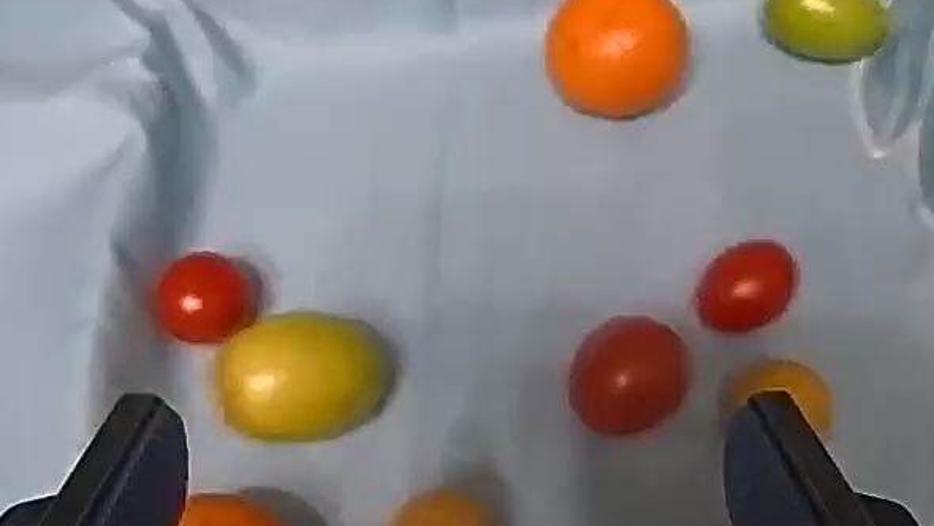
### Would the robot find the tomato near 630,365 too wide for its fingers, which open to 6.8 cm?
No

### Which side is the tomato near 630,365 on compared to the yellow-green fruit near 296,371 in the image, right or left?
right

### if the fingers only open to 8 cm, is the yellow-green fruit near 296,371 narrow enough for them?
Yes

